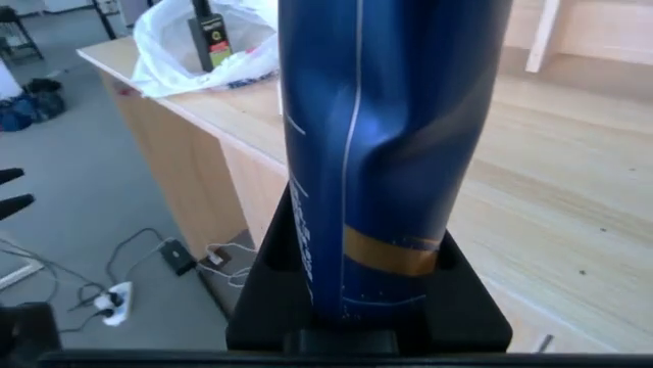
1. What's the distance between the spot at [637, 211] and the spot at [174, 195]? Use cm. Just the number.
137.0
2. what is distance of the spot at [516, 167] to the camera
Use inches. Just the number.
13.7
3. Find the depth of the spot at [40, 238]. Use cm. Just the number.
176.6
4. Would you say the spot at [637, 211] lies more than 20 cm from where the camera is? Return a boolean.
True
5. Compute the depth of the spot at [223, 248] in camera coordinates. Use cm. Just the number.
152.1
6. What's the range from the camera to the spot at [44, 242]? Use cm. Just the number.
173.2
